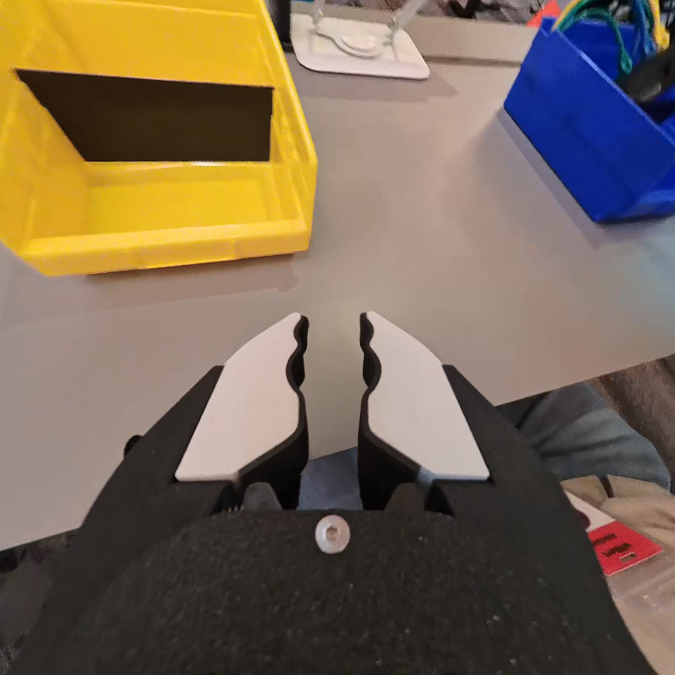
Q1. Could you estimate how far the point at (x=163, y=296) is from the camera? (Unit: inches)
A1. 10.0 inches.

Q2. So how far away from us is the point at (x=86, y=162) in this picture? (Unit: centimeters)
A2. 28.9 centimeters.

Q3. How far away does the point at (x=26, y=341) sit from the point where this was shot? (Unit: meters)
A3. 0.221 meters.

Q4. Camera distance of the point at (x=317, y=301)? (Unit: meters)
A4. 0.276 meters.

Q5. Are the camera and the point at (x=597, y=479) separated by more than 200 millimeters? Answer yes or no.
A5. Yes.

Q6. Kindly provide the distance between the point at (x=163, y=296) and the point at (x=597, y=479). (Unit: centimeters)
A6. 50.2 centimeters.

